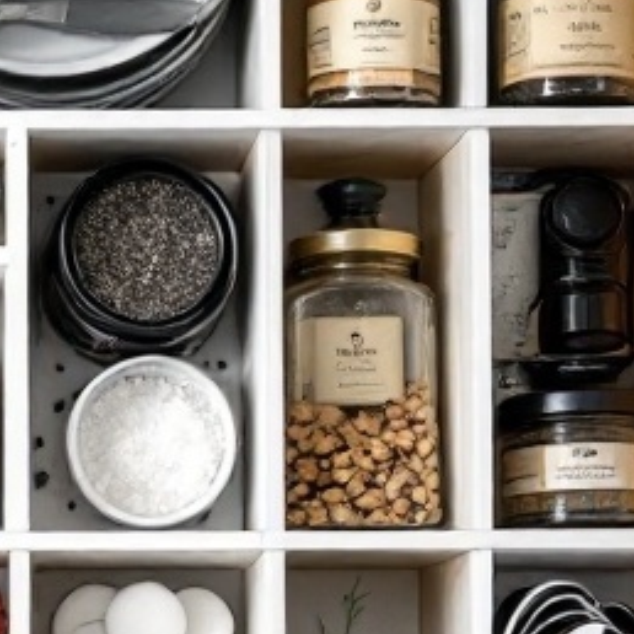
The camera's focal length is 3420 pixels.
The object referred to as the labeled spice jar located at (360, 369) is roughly 4 inches long.
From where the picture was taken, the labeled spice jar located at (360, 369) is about 39 inches away.
